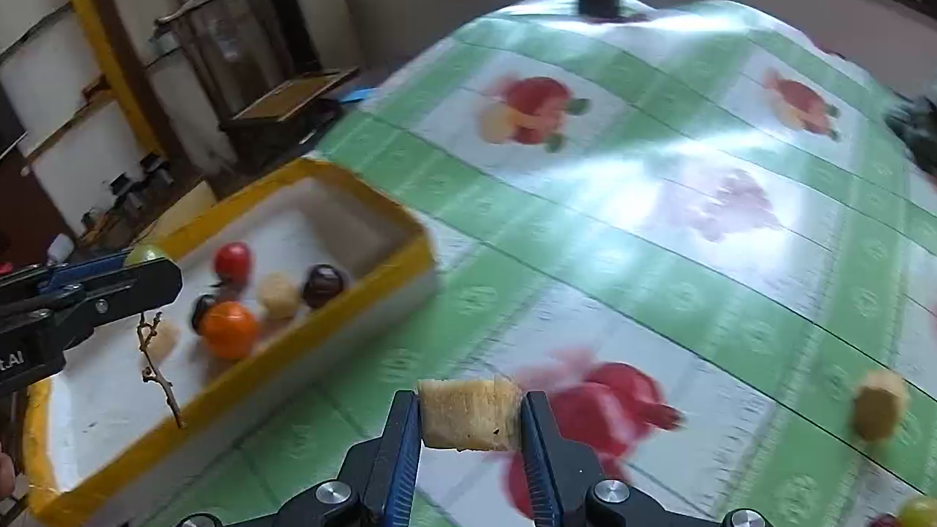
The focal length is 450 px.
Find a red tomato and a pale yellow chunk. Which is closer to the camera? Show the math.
Red tomato: at (235, 258), depth ≈ 29.0 cm
Pale yellow chunk: at (464, 414), depth ≈ 11.1 cm
Compare the depths: 11.1 < 29.0
Closer to the camera: pale yellow chunk
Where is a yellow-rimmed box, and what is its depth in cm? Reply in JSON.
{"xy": [104, 450], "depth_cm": 22.0}
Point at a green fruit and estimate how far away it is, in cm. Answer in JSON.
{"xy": [145, 251], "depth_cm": 16.0}
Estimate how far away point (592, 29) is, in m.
0.392
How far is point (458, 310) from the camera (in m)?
0.259
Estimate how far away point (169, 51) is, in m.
1.443
